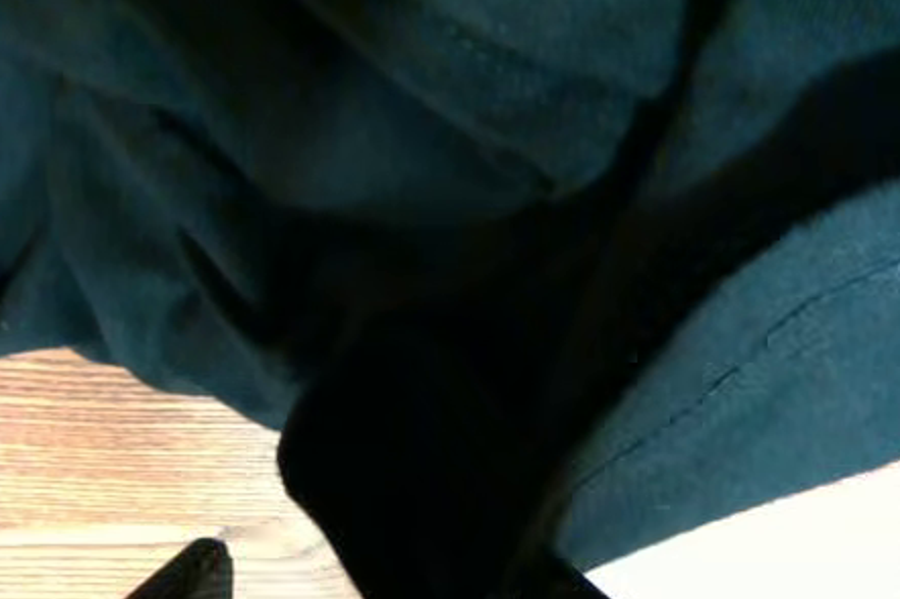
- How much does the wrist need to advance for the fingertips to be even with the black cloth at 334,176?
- About 43 mm.
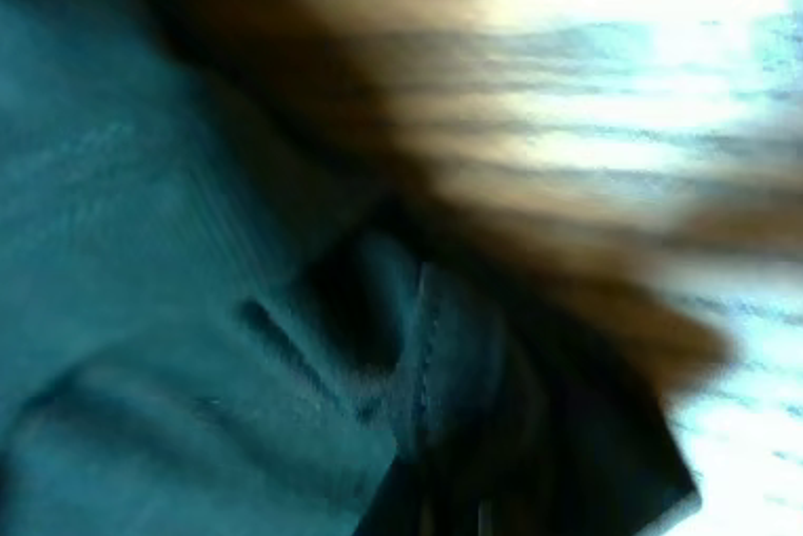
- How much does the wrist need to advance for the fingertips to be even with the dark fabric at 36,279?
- About 38 mm.
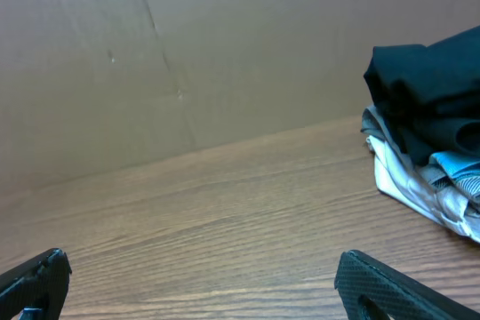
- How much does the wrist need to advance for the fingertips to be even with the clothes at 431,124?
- About 176 mm.
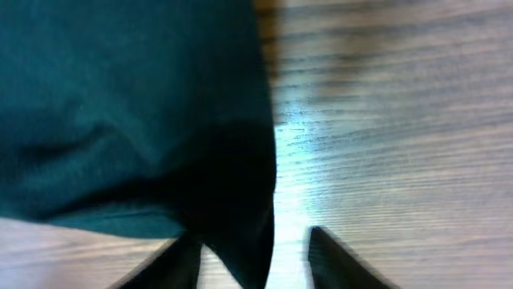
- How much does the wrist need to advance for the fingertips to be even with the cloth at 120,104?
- About 41 mm.
